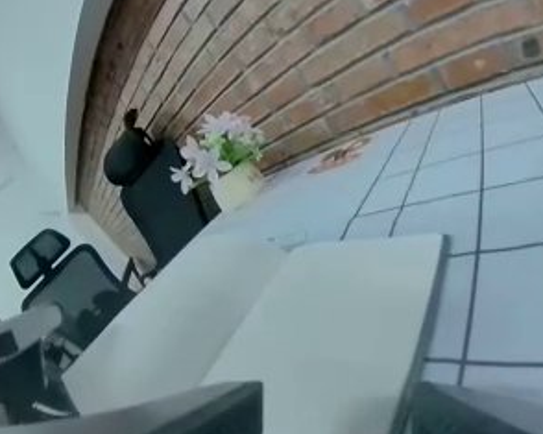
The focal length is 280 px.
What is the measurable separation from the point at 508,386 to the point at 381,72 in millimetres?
526

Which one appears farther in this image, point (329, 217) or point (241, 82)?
point (241, 82)

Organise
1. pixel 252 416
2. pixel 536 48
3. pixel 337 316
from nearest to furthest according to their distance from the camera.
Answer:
1. pixel 252 416
2. pixel 337 316
3. pixel 536 48

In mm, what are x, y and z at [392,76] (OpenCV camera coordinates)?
(209, -262, 452)

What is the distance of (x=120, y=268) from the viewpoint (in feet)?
9.45

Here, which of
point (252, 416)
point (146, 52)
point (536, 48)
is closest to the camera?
point (252, 416)

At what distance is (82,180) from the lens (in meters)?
2.08

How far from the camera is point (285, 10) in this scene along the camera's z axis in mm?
494

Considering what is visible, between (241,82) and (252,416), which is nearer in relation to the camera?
(252,416)

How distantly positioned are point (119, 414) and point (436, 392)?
107mm

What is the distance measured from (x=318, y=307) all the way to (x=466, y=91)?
453 mm

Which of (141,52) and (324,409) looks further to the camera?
(141,52)

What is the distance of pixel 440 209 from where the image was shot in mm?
183

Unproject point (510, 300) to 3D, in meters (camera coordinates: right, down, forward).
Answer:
(0.108, 0.037, 0.095)

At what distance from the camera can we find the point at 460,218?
6.34 inches

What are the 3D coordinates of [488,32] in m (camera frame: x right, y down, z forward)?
(0.313, -0.299, 0.309)

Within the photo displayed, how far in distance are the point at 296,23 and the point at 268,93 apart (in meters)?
0.18

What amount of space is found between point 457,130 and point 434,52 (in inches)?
8.15

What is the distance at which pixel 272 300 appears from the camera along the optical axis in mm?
229

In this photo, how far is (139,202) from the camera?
1058 mm

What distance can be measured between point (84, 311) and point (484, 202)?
68.69 inches

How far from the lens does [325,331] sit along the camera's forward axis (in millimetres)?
157

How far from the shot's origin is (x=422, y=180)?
0.24m
